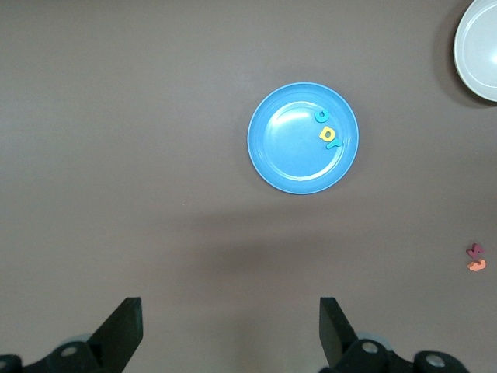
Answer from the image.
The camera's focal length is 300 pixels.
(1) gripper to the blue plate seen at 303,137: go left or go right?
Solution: right
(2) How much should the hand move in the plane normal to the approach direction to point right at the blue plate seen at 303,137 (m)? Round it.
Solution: 0.11 to the right, 0.12 up
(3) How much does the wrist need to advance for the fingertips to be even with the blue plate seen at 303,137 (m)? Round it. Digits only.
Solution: 0.40
